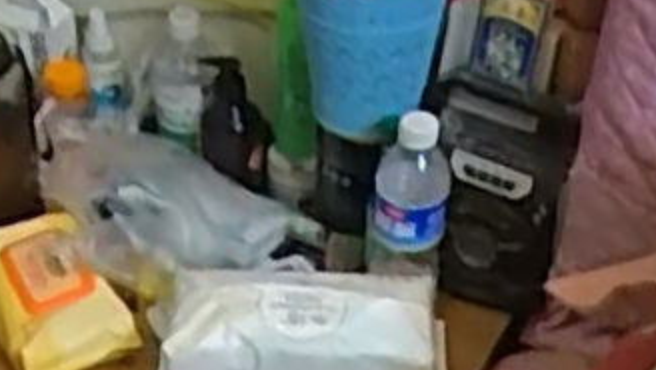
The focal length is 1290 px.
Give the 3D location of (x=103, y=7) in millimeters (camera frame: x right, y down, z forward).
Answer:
(-231, -183, 1346)

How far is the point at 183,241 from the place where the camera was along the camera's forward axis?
1163mm

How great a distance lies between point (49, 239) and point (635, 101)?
521 mm

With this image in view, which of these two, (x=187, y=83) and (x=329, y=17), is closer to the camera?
(x=329, y=17)

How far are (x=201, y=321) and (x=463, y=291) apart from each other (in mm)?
283

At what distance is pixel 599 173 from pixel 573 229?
0.06 meters

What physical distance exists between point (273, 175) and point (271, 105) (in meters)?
0.07

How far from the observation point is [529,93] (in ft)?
3.54

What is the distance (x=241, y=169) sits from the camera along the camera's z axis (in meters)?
1.26

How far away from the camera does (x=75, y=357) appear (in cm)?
112.5

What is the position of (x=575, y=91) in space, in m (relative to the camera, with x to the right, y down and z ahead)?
(0.213, -0.081, 1.107)

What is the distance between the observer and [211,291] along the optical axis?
3.443 ft

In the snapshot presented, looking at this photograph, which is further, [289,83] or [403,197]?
[289,83]

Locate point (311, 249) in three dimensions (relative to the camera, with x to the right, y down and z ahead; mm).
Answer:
(-16, 60, 1224)

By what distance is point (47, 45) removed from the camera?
4.415ft

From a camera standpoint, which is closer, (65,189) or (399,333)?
(399,333)

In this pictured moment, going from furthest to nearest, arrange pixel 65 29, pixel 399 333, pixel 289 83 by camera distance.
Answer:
1. pixel 65 29
2. pixel 289 83
3. pixel 399 333

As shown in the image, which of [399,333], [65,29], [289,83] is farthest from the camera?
[65,29]

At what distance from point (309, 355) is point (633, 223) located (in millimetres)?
282

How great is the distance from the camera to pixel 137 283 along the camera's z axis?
3.827 feet

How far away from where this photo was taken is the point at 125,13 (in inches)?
52.48

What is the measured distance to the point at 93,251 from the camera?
1.13 meters

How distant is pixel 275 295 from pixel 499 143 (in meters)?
0.24
